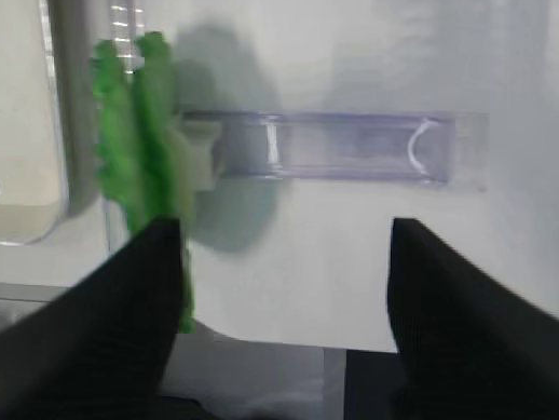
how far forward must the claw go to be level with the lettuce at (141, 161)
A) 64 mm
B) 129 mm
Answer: A
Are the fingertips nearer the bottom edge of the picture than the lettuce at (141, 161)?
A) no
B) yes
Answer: B
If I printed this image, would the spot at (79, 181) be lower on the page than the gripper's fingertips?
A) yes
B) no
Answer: B
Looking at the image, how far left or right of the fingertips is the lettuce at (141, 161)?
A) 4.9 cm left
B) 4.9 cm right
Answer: A
